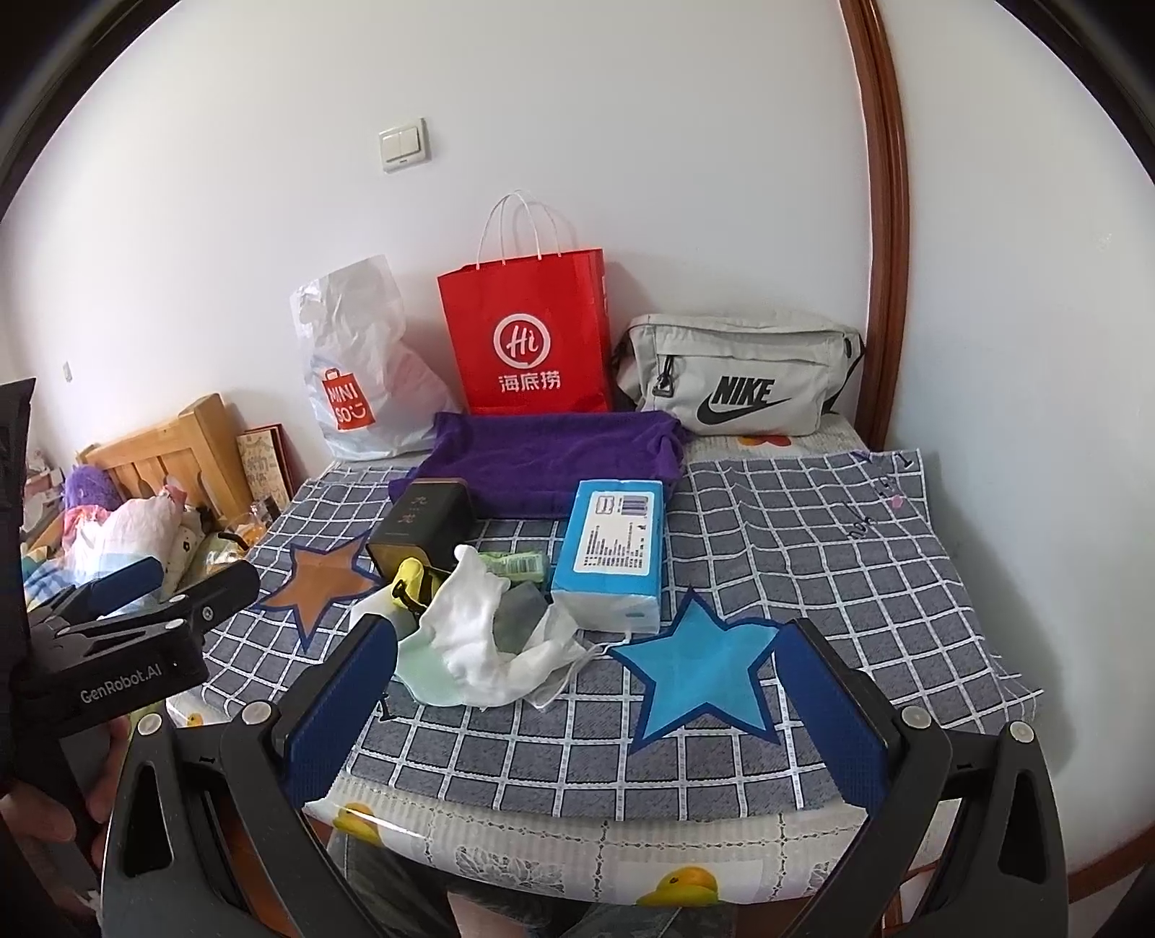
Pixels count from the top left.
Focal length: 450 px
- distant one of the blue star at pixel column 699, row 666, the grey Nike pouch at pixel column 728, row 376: The grey Nike pouch.
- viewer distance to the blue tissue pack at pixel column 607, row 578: 369 millimeters.
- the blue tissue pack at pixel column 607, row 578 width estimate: 92 millimeters.
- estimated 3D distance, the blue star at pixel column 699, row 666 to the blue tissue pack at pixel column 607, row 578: 109 millimeters.
